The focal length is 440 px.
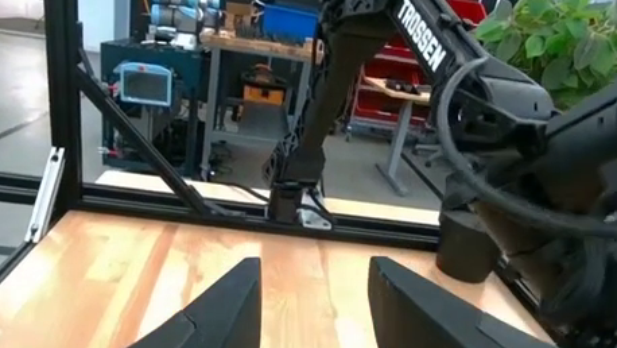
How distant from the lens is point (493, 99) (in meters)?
0.308

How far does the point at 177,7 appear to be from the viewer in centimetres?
249.2

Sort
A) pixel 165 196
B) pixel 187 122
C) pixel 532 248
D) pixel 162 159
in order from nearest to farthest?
1. pixel 532 248
2. pixel 162 159
3. pixel 165 196
4. pixel 187 122

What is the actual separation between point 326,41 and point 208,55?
7.524 feet

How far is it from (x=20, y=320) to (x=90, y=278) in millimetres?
99

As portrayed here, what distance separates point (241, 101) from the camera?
11.683 feet

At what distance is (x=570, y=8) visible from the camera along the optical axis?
0.539 meters

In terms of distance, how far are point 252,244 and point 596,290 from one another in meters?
0.480

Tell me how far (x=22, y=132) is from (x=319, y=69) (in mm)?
3487

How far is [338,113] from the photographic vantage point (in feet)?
2.045

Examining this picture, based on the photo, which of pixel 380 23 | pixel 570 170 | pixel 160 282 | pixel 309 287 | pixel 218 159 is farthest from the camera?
pixel 218 159

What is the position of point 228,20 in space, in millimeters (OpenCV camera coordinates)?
(-583, -1096, 3167)

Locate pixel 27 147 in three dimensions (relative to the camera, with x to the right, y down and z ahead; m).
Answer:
(-2.034, -0.194, 3.003)

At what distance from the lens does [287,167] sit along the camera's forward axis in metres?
0.692

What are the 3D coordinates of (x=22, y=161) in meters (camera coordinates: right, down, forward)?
(-1.943, -0.091, 2.806)

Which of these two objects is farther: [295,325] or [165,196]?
[165,196]

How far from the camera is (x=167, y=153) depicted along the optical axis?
2.857 metres

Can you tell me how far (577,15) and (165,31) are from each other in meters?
2.407

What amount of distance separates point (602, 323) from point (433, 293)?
0.897 feet

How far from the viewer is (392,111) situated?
4186 mm

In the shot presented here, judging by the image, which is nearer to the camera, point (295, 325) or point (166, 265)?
point (295, 325)

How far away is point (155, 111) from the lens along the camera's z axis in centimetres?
266.5
